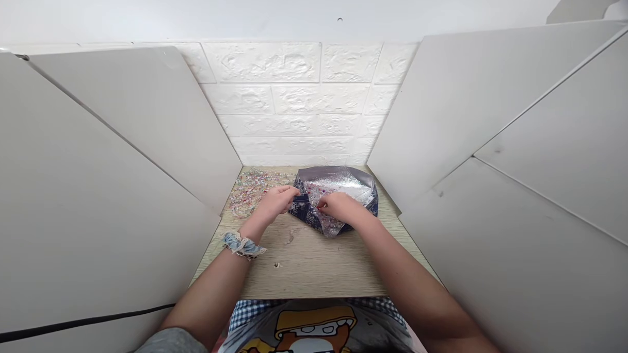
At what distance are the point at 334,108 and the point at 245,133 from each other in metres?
0.230

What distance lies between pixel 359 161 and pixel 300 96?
0.963 ft

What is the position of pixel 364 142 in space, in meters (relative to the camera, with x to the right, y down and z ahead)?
(0.137, -0.122, 0.459)

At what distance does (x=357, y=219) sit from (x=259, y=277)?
210 millimetres

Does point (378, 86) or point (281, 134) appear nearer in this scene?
point (378, 86)

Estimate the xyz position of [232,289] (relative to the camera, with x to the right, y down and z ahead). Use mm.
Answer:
(-118, 218, 230)

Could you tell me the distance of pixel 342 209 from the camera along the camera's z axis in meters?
0.296

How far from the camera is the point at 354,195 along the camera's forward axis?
428 millimetres

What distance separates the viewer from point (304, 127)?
40.2cm

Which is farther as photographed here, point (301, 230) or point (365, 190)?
point (365, 190)

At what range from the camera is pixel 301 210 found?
13.95 inches

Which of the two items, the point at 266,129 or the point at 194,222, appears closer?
the point at 194,222

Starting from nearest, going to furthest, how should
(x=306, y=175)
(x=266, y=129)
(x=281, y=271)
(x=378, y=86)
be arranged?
1. (x=281, y=271)
2. (x=378, y=86)
3. (x=266, y=129)
4. (x=306, y=175)

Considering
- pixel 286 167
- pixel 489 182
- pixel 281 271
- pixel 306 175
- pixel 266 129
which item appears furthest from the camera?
pixel 286 167

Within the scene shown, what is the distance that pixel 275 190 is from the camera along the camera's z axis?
306 millimetres

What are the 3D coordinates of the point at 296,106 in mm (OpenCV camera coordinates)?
(-39, -202, 357)

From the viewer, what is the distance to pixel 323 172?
16.75 inches

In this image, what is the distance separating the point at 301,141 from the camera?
1.447 ft

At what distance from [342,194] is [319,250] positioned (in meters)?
0.147

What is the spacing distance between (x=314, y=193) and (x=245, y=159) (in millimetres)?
252

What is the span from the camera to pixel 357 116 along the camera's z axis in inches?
15.30

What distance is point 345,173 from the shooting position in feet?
1.437

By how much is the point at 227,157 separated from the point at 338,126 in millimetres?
298
